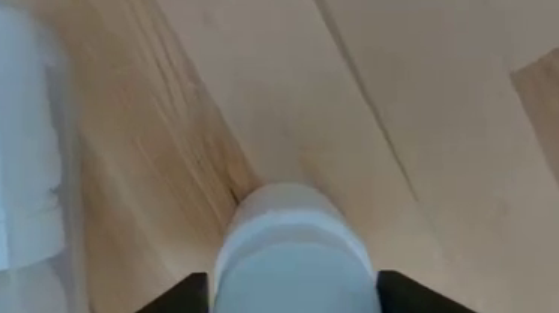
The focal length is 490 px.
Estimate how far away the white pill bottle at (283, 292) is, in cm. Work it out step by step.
Real size ≈ 3.3 cm
Endpoints: (215, 292), (376, 292)
Apparent size = 376 - 215 = 161 px
Depth = focal length × real size / apparent size = 490 × 3.3 / 161 = 10.0 cm
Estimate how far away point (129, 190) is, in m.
0.168
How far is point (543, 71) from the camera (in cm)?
15.5
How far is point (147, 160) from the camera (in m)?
0.166
